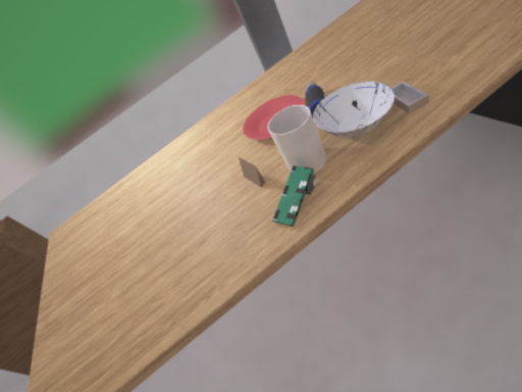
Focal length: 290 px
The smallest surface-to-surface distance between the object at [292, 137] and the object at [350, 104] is 1.1 centimeters.
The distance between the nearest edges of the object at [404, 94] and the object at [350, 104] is 2.8 centimeters.
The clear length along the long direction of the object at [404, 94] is 7.2 centimeters.
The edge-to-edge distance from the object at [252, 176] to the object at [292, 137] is 6.0 centimeters.
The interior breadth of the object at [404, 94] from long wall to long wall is 3.3 centimeters.
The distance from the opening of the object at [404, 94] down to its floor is 1.4 centimeters.
